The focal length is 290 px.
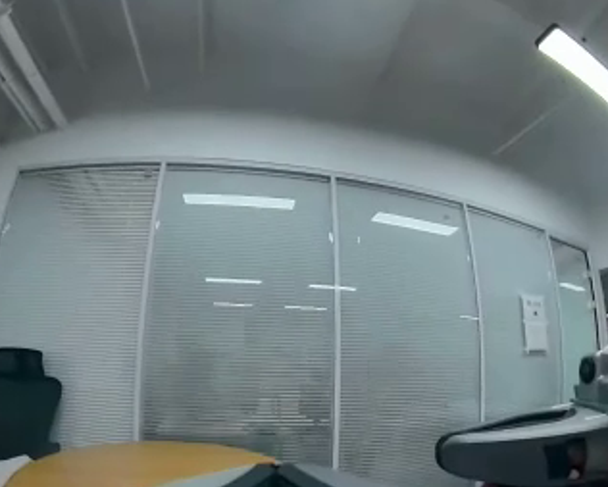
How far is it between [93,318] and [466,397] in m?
2.446

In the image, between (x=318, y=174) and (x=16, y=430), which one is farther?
(x=318, y=174)

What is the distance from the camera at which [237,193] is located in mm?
1869

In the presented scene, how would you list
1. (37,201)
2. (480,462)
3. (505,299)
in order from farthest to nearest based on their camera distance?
(505,299), (37,201), (480,462)

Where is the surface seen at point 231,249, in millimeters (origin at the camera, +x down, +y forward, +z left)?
(25, 1705, 426)

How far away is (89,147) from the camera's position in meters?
1.775

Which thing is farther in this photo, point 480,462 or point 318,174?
point 318,174

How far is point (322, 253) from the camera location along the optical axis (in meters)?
1.831

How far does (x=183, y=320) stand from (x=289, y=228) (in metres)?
0.853

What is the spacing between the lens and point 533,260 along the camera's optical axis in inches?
93.21

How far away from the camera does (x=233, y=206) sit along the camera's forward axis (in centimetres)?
182.4

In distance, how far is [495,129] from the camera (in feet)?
9.430

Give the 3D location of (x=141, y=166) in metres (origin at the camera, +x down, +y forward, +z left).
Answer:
(-0.558, 1.803, 1.055)

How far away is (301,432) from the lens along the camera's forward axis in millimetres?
1365

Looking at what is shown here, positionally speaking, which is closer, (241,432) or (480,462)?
(480,462)

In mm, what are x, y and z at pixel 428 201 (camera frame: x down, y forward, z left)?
(-352, 2246, -954)

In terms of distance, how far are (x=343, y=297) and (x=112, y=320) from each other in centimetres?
136.3

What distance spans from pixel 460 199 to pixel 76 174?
2.868 metres

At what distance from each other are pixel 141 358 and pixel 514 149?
3762mm

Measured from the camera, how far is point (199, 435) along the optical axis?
48.58 inches

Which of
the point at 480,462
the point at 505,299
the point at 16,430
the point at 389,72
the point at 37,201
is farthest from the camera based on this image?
the point at 389,72

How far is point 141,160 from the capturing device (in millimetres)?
1794

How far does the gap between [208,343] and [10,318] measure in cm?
127.2
